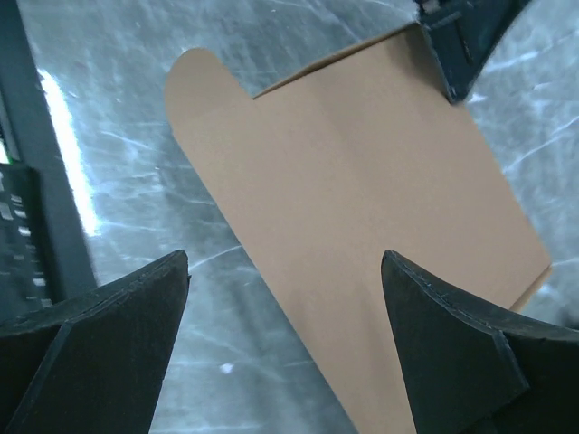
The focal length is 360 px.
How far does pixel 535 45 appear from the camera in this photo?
1.446 ft

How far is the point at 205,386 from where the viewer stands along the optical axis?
0.284 meters

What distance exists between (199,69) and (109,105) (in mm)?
114

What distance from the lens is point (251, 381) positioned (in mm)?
296

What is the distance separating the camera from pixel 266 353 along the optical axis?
302 mm

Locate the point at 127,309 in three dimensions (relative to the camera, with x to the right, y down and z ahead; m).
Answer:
(-0.046, 0.026, 0.096)

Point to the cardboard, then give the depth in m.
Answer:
[362,208], 0.262 m

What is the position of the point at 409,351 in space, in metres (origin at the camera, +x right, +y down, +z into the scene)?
(0.036, 0.043, 0.112)

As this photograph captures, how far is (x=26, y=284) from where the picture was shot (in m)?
0.254

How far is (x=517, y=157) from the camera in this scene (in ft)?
1.351

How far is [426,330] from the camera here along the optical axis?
97mm

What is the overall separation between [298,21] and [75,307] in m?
0.338

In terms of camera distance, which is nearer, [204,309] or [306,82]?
[306,82]

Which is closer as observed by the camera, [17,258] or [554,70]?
[17,258]

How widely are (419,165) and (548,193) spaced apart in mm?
245

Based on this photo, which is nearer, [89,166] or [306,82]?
[306,82]

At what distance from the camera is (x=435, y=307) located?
9.0cm

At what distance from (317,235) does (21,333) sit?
0.197m
